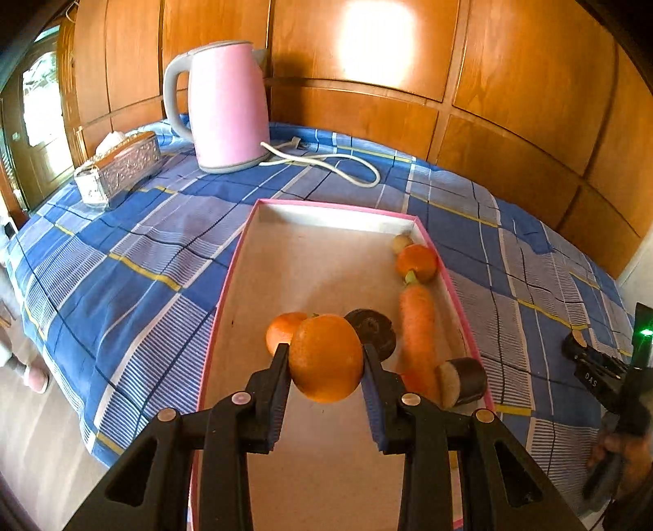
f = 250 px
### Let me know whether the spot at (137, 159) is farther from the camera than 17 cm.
Yep

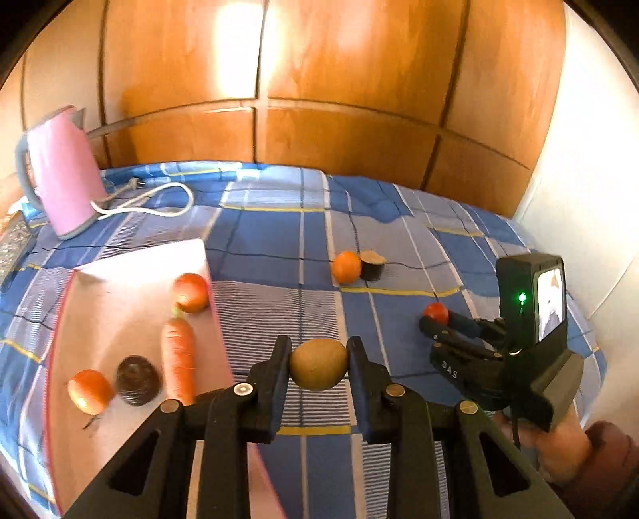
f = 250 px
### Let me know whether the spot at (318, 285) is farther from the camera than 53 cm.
Nope

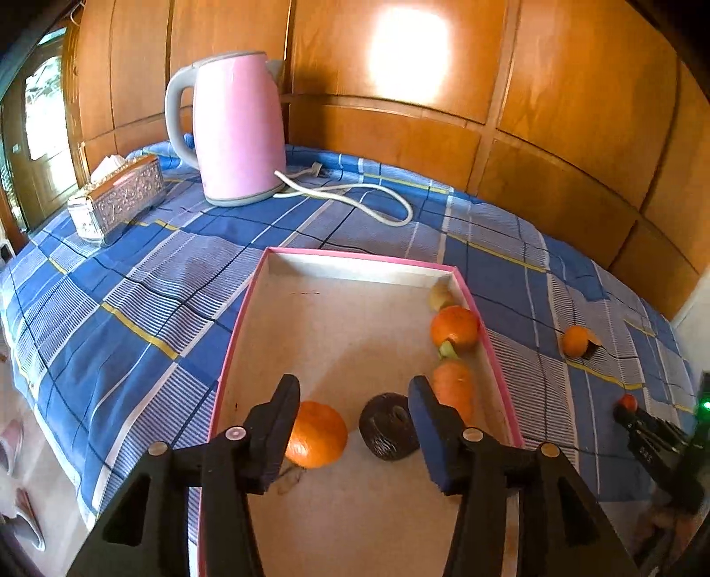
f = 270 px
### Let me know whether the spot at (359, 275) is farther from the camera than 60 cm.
Nope

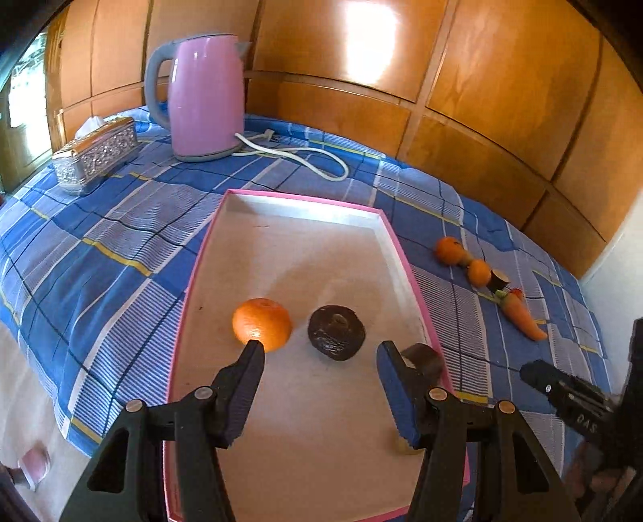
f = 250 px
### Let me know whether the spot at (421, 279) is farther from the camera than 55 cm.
Nope

